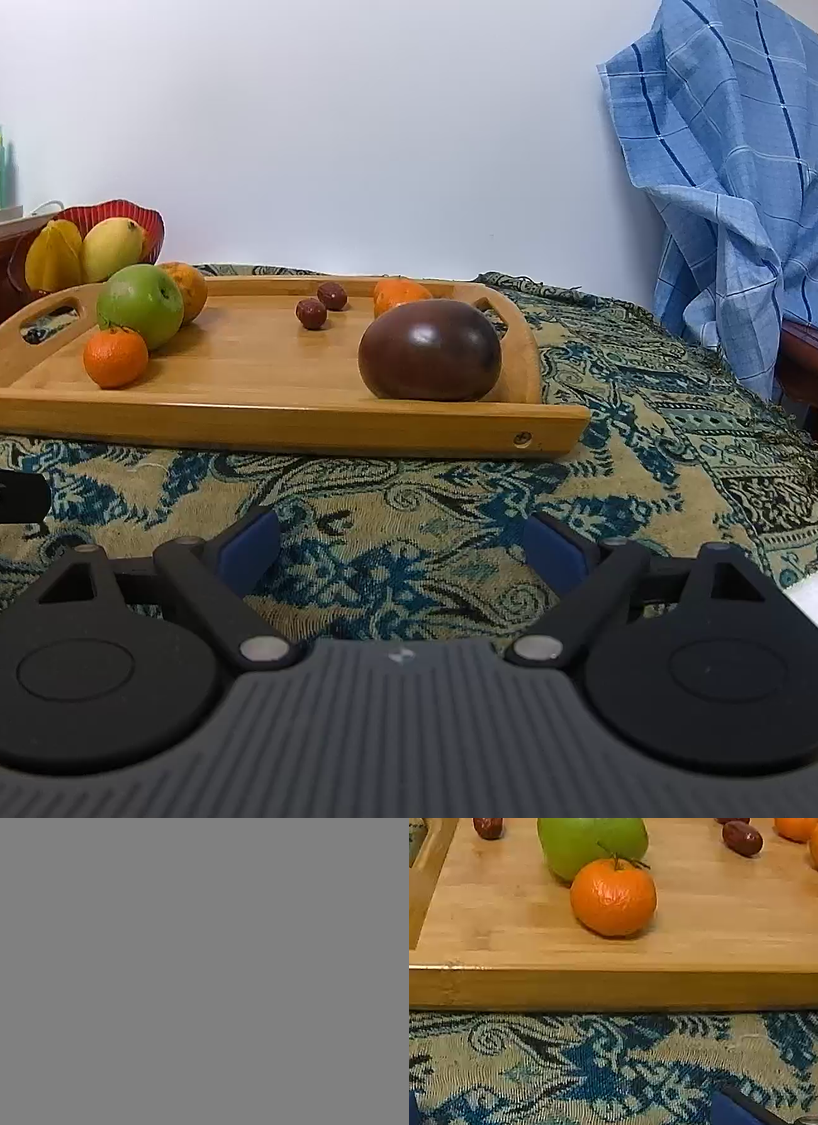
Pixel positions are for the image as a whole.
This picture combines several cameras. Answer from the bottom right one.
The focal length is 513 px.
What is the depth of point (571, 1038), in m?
0.20
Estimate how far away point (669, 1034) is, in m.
0.20
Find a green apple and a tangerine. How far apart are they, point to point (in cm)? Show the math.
Green apple: pixel (590, 826), depth ~ 24.0 cm
Tangerine: pixel (611, 897), depth ~ 22.3 cm
Difference in the image plane ~ 3.8 cm
Depth difference = 24.0 - 22.3 = 1.7 cm
Distance = sqrt(difference in the image plane**2 + depth difference**2) = sqrt(3.8**2 + 1.7**2) = 4.2 cm
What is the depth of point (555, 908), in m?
0.26
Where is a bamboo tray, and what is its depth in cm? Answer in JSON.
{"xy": [501, 977], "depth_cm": 18.9}
